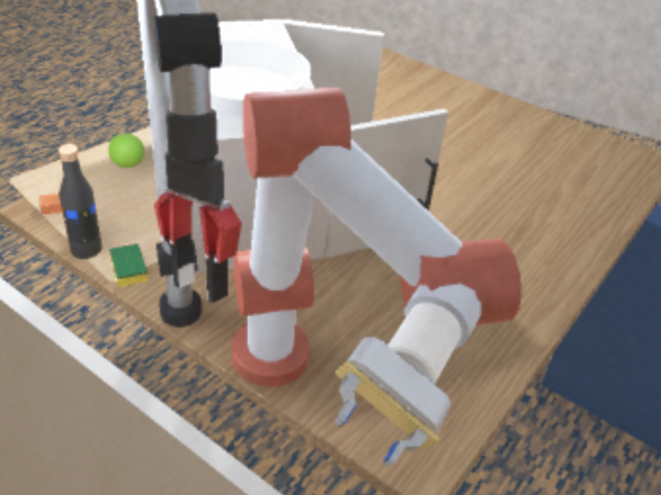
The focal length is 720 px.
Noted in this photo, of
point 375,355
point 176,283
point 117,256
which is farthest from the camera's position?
point 117,256

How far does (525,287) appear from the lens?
1.41 metres

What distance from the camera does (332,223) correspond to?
1370mm

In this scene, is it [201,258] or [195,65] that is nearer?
[195,65]

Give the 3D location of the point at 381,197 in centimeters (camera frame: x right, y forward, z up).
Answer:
(5.6, 79.7, 5.6)

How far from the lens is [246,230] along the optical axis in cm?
133.4

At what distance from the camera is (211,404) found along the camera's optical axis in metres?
2.16

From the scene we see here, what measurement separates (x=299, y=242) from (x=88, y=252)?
579 mm

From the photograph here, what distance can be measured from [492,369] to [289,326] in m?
0.37

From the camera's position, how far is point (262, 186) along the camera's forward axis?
2.881 ft

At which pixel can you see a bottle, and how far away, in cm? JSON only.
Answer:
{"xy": [78, 207], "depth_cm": 129.6}

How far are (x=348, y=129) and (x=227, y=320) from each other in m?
0.59

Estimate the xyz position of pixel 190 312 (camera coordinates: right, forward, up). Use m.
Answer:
(-0.244, 1.244, -0.113)

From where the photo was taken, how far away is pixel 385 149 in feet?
4.29

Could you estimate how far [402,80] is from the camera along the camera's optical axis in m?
2.04

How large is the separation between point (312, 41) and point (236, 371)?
0.79 m

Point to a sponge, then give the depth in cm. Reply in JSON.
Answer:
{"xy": [129, 266], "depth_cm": 133.1}

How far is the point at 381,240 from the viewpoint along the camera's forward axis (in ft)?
2.65

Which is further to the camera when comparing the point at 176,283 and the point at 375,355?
the point at 176,283
